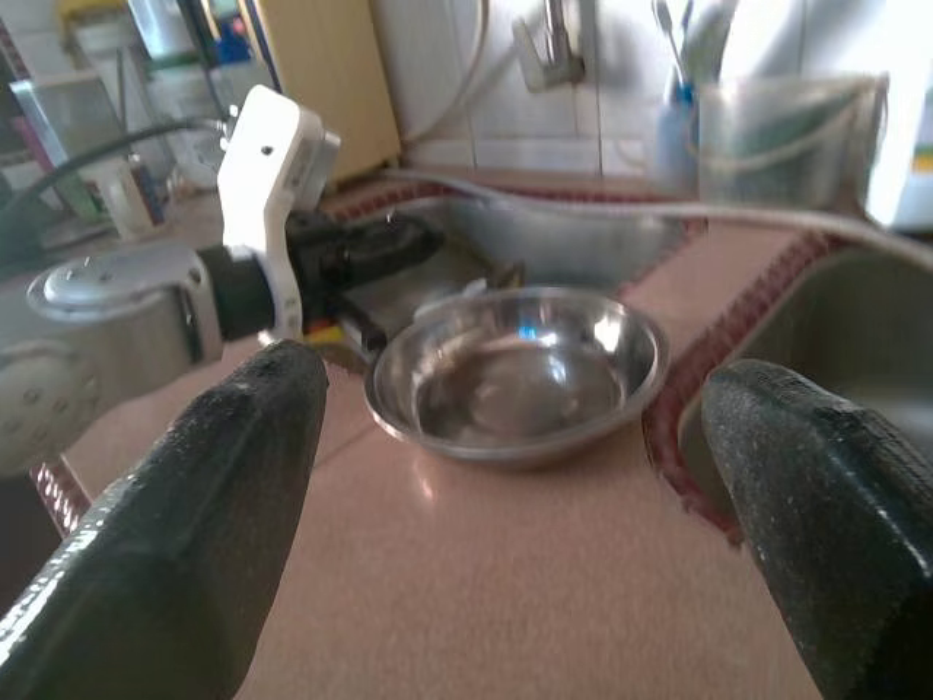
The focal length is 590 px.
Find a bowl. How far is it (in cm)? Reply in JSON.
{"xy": [513, 378], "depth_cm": 31.8}
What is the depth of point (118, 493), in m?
0.060
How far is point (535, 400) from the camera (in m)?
0.300
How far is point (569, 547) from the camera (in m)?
0.217
